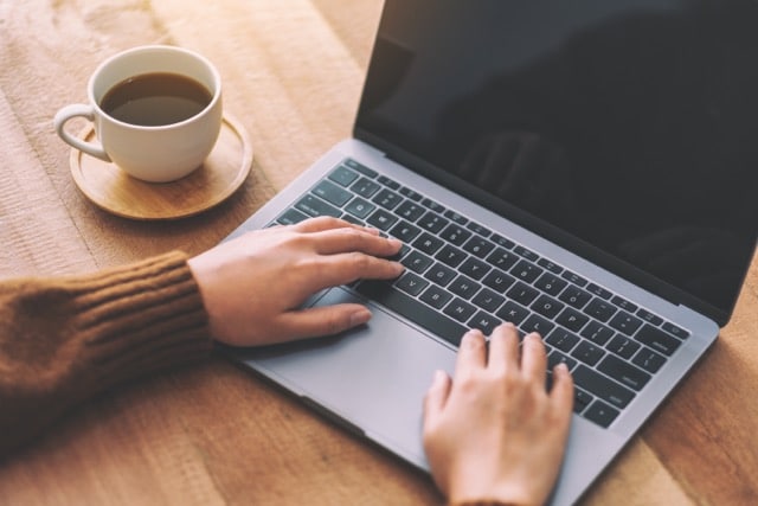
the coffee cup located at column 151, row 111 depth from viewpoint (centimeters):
102.4
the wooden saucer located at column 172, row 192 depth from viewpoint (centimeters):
102.7
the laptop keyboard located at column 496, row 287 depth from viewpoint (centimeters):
97.1
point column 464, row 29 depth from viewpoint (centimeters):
98.8
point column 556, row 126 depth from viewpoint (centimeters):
97.6
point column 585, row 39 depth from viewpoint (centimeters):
94.5
